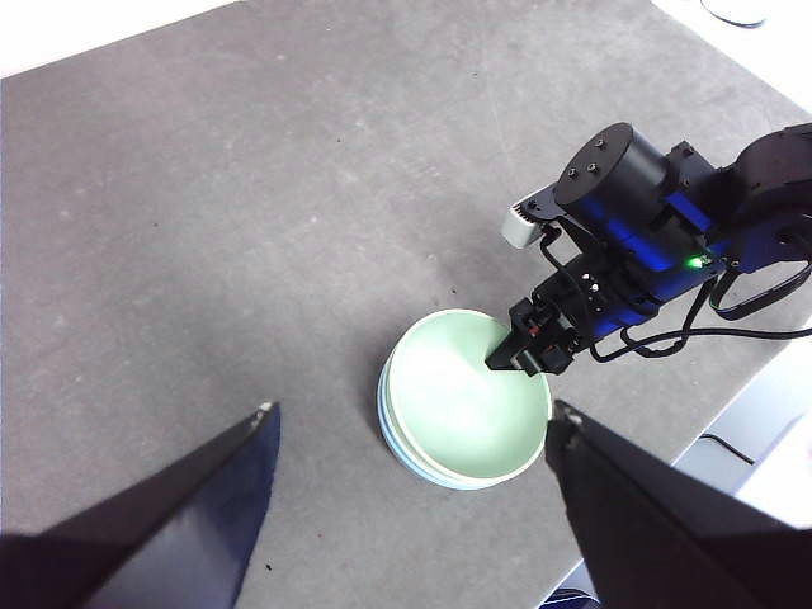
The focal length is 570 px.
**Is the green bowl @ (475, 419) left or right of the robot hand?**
right

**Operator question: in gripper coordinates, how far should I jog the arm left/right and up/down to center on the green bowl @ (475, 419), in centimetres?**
5.0 centimetres to the right / 18.6 centimetres down

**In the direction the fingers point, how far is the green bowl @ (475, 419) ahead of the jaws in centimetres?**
roughly 30.2 centimetres

